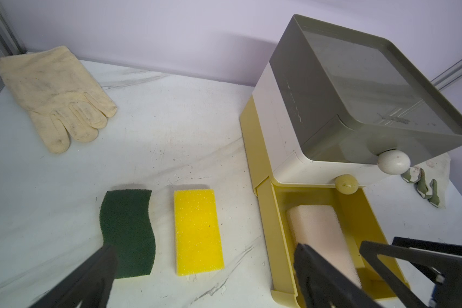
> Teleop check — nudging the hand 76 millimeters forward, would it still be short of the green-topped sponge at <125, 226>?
yes
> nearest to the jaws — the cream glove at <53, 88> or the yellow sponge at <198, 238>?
the yellow sponge
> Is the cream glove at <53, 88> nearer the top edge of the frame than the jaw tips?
yes
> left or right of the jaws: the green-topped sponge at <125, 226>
left
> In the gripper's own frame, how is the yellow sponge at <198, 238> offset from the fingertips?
14 millimeters left, 149 millimeters down and 129 millimeters forward
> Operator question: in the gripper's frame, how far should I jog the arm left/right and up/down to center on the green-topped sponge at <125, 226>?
116 millimeters left and 120 millimeters down
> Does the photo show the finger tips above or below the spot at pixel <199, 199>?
below
